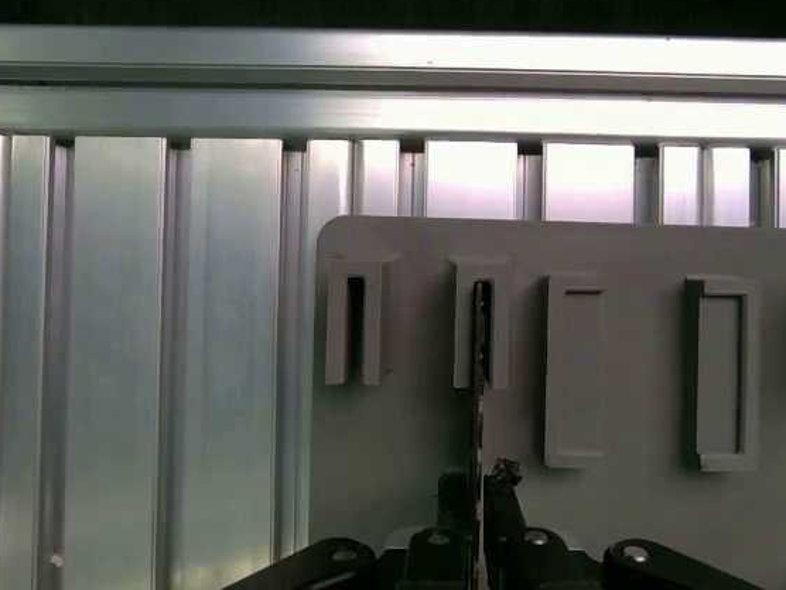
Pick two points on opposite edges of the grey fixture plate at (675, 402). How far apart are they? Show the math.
Actual span ≈ 10.6 cm
Edges: (599, 552), (609, 226)
Span in the image = √((609 − 599)² + (552 − 226)²) = 326 px
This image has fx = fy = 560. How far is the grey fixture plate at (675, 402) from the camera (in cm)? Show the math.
Depth = focal length × actual span ÷ span in the image = 560 × 10.6 ÷ 326 = 18.2 cm
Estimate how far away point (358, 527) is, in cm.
18.0
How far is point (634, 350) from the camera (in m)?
0.18
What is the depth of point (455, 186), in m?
0.19
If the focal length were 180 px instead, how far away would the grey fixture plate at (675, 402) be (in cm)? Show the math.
Depth = focal length × actual span ÷ span in the image = 180 × 10.6 ÷ 326 = 5.9 cm
